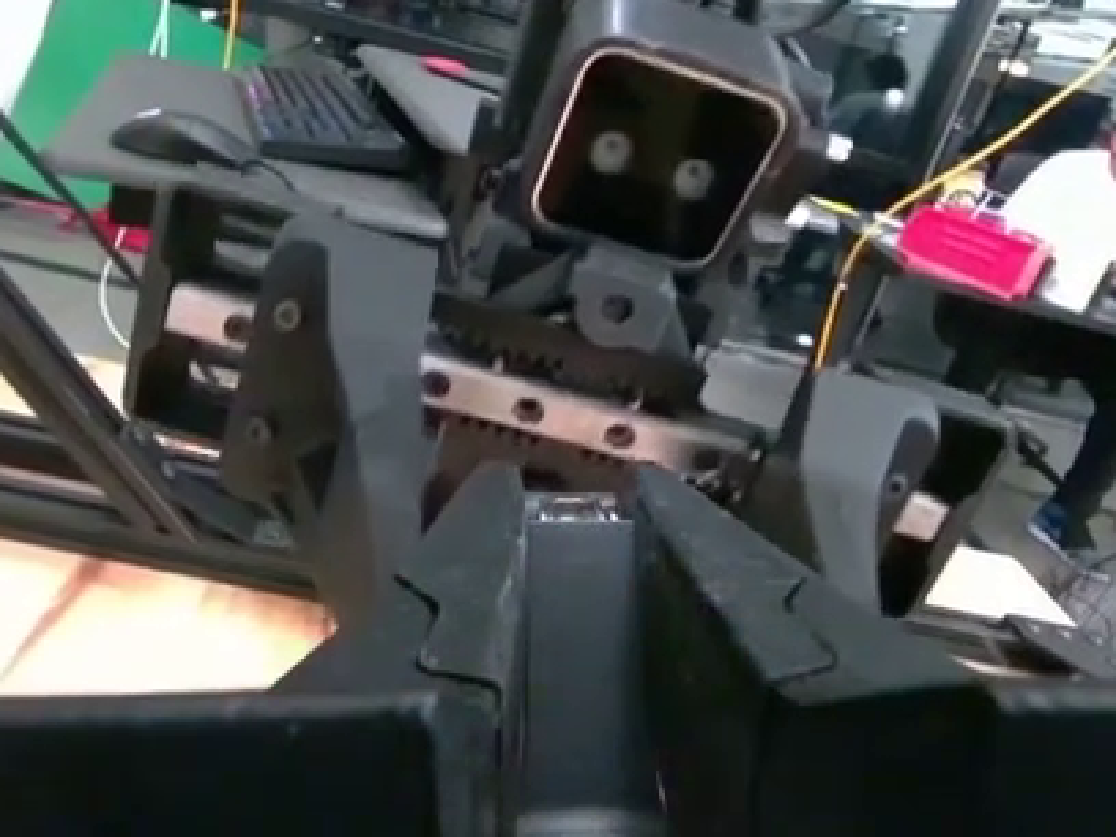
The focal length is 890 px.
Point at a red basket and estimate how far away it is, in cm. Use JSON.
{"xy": [958, 247], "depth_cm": 195.2}
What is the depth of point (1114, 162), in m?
2.785
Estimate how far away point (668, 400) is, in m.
0.183
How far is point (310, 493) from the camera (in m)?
0.136
